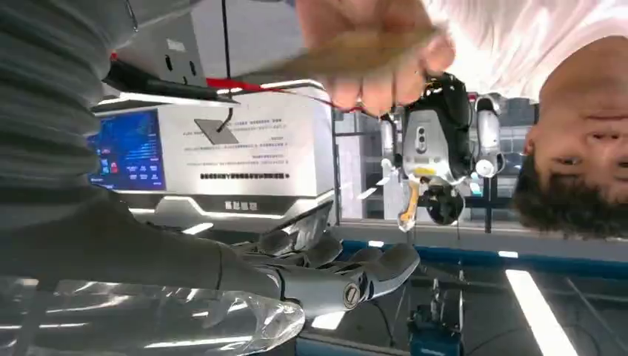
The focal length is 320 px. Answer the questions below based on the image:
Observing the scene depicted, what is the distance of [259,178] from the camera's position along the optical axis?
540.9 centimetres

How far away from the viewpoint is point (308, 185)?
5.278 meters

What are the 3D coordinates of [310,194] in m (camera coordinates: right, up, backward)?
(-0.063, -0.239, -5.299)

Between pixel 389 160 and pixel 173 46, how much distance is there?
4.334 ft

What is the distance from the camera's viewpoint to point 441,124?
5.251ft

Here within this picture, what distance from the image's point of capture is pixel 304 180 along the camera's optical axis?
5.269 m

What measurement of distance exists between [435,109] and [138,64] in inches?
51.81

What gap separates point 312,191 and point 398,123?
3501 millimetres

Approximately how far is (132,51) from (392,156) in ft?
4.645

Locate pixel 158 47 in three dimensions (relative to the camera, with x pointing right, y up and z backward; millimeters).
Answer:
(-463, 394, -942)

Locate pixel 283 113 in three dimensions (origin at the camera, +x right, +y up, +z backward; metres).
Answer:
(-0.495, 1.063, -5.090)

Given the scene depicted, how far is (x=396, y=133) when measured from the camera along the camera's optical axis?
1.878 metres

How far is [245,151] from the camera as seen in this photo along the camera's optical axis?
17.568ft

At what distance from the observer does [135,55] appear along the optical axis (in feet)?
3.033

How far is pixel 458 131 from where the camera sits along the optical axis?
1611 mm

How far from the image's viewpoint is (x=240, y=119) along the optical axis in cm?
526.7
